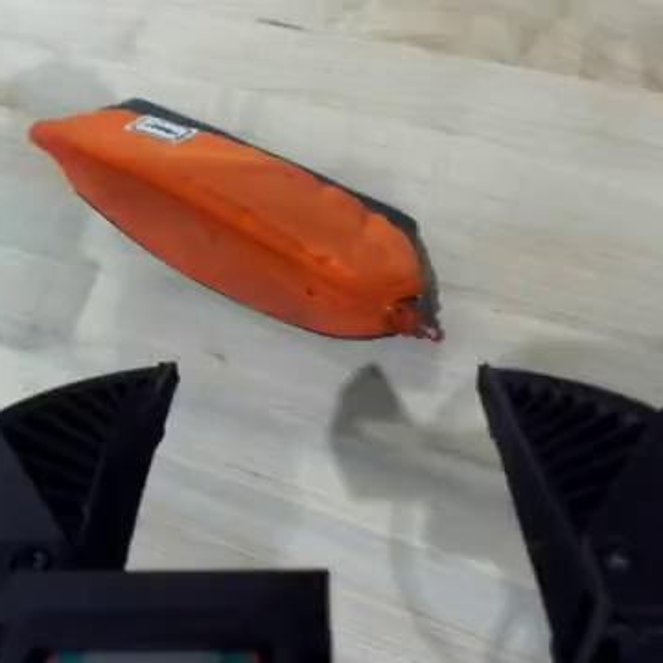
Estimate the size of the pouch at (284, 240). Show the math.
True size ≈ 25.1 cm
Edges: (30, 126), (439, 310)
Size in pixels = √((439 − 30)² + (310 − 126)²) = 448 px
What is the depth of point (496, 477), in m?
0.38
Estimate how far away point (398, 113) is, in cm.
40.3
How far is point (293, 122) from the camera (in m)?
0.42
